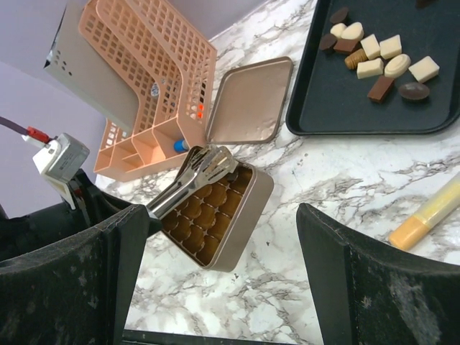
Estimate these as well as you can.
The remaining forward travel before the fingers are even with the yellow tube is 10 centimetres.
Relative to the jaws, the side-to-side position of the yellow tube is 25 centimetres right.
